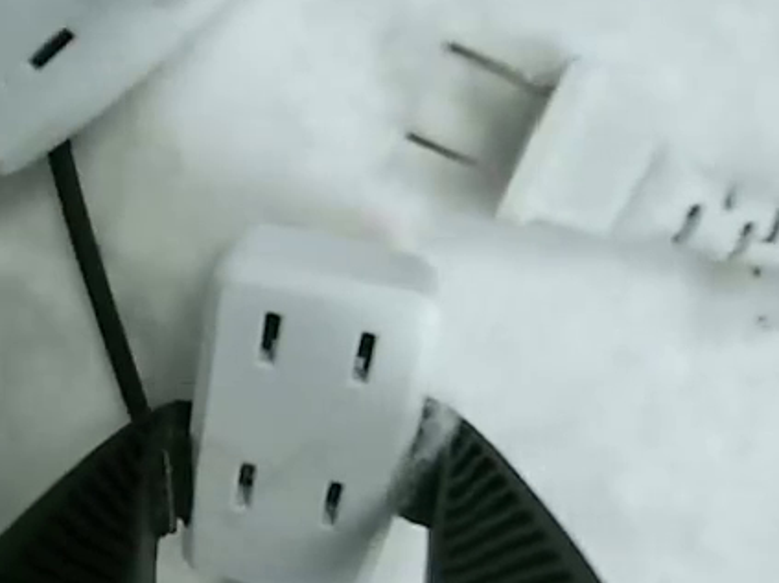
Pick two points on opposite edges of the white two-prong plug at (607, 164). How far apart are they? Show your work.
Physical span ~ 2.2 cm
Edge pixels: (595, 234), (624, 78)
Apparent span = sqrt((624 - 595)**2 + (234 - 78)**2) = 159 px
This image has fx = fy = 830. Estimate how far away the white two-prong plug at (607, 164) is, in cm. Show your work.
Depth = focal length * physical span / apparent span = 830 * 2.2 / 159 = 11.5 cm
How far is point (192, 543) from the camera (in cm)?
12.6
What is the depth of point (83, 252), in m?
0.133
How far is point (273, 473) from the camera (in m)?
0.119
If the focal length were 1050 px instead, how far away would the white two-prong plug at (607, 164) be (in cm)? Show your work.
Depth = focal length * physical span / apparent span = 1050 * 2.2 / 159 = 14.5 cm
